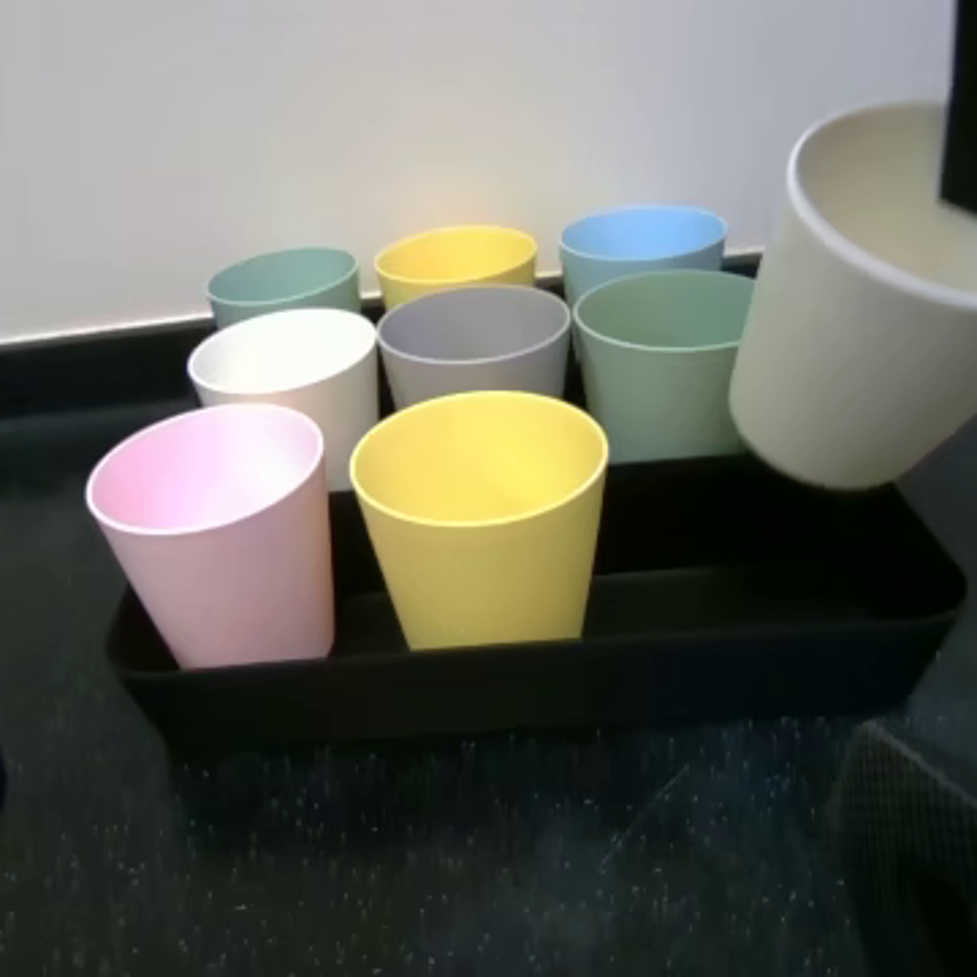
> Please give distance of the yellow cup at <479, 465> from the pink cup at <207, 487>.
About 3.6 inches.
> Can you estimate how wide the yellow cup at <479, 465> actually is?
About 2.6 inches.
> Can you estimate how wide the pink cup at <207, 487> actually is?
About 2.5 inches.
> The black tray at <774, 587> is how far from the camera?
About 12.5 inches.
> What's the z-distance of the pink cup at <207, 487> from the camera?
About 11.6 inches.
